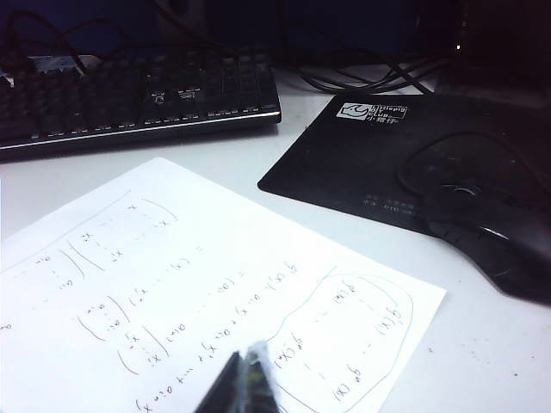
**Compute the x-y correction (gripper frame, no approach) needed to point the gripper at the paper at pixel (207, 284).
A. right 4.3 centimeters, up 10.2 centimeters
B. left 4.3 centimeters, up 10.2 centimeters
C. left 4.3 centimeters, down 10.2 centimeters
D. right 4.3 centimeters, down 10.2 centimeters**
C. left 4.3 centimeters, down 10.2 centimeters

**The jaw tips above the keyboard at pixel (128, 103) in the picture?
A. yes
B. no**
B. no

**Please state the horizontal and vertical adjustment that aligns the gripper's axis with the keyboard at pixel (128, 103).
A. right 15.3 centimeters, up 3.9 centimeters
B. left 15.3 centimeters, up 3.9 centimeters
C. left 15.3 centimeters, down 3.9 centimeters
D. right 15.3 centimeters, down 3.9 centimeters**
C. left 15.3 centimeters, down 3.9 centimeters

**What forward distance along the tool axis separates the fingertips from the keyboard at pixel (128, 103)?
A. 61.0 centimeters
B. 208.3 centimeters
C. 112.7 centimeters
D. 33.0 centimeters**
D. 33.0 centimeters

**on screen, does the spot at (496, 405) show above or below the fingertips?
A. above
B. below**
B. below

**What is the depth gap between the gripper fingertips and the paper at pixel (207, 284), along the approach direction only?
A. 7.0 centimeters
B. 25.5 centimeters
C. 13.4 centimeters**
C. 13.4 centimeters

